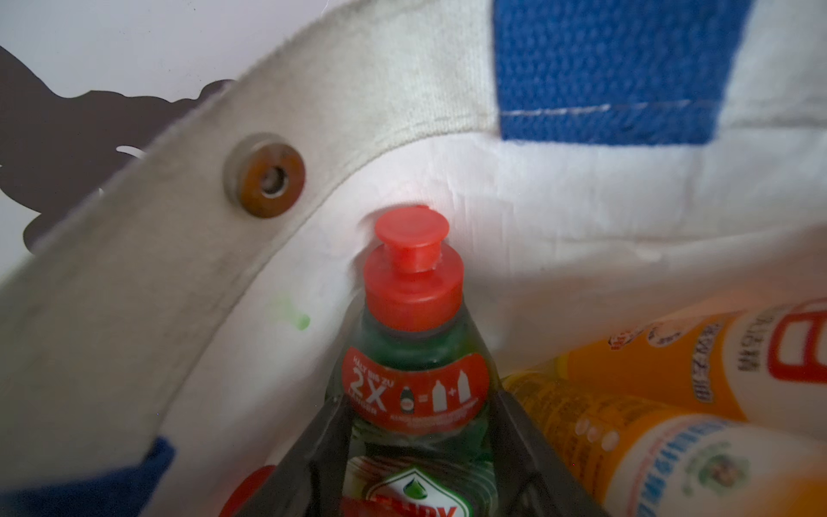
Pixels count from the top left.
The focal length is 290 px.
- TCP correction for the bag seen at (607, 135): right 4.2 cm; up 8.0 cm
- sensor-to-bag seen at (607, 135) distance: 6.3 cm
